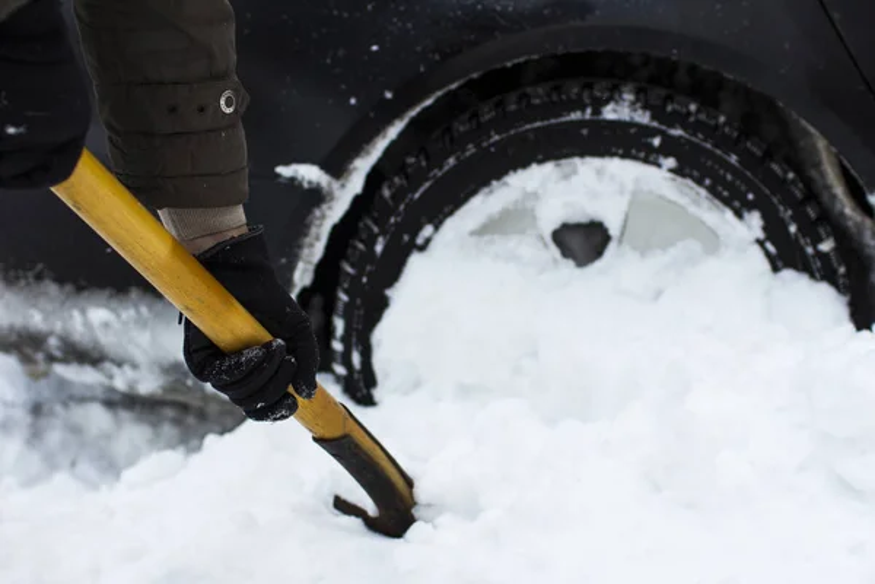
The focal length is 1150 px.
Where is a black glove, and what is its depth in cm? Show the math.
Position in the image: (267, 359)
Edge pixels: (236, 237), (273, 421)
Apparent size = sqrt((273 - 236)^2 + (421 - 237)^2) = 188 px
Physical size: about 17.8 cm
Depth = focal length * physical size / apparent size = 1150 * 17.8 / 188 = 108.9 cm
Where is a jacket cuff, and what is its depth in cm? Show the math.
Position in the image: (201, 221)
Edge pixels: (162, 222), (245, 218)
Apparent size = sqrt((245 - 162)^2 + (222 - 218)^2) = 83 px
Physical size: about 8.0 cm
Depth = focal length * physical size / apparent size = 1150 * 8.0 / 83 = 110.8 cm
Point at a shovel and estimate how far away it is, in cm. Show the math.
Position in the image: (236, 335)
Edge pixels: (73, 171), (414, 519)
Apparent size = sqrt((414 - 73)^2 + (519 - 171)^2) = 487 px
Physical size: about 43.7 cm
Depth = focal length * physical size / apparent size = 1150 * 43.7 / 487 = 103.2 cm
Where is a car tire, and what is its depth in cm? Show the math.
Position in the image: (550, 140)
Edge pixels: (358, 228), (782, 162)
Apparent size = sqrt((782 - 358)^2 + (228 - 162)^2) = 429 px
Physical size: about 48.3 cm
Depth = focal length * physical size / apparent size = 1150 * 48.3 / 429 = 129.5 cm
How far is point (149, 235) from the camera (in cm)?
97.1
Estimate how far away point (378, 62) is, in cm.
122.6
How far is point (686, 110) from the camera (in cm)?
126.0
